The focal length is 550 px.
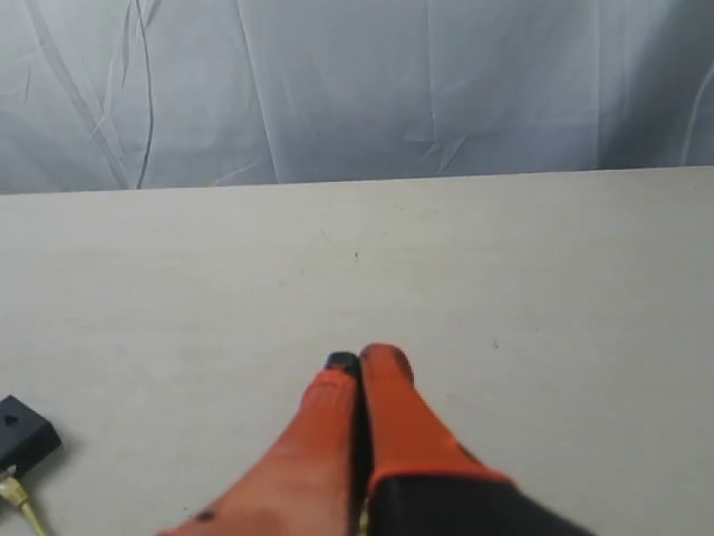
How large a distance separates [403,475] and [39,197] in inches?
31.91

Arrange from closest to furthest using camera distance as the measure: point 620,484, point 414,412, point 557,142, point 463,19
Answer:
point 414,412
point 620,484
point 463,19
point 557,142

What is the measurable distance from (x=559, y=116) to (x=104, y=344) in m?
0.628

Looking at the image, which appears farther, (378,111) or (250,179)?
(250,179)

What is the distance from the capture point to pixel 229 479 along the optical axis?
0.353m

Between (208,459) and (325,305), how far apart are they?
0.565 ft

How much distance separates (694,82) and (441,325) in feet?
1.721

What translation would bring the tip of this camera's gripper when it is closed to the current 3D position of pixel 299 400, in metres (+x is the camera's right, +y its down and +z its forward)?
(-0.043, 0.079, 0.284)

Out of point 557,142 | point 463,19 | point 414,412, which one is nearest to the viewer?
point 414,412

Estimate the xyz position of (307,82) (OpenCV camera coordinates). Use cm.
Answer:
(-6.7, -23.0, 77.0)

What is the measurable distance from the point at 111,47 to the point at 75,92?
98 millimetres

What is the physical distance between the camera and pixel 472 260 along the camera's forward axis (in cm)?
53.8

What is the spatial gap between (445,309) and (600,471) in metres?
0.178

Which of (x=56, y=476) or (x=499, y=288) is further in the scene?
(x=499, y=288)

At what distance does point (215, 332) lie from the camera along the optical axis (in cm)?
47.9

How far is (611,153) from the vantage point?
780 mm

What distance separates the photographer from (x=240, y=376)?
43.0 centimetres

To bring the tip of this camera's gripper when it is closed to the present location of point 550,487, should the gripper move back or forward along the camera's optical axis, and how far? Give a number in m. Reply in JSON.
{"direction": "forward", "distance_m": 0.211}

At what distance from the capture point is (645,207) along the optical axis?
0.598 meters

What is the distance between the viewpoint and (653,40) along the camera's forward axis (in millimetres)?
692

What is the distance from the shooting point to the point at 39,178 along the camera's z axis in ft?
2.988

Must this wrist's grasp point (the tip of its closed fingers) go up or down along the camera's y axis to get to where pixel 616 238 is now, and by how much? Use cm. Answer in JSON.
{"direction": "up", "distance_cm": 4.2}

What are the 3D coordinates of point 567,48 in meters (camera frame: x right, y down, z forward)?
(0.270, -0.253, 0.708)

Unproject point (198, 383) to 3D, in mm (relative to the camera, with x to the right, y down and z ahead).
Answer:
(-122, 106, 428)

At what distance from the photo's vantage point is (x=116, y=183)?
2.955 ft

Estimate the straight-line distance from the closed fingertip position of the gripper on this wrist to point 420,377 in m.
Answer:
0.304

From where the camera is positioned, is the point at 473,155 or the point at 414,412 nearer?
the point at 414,412
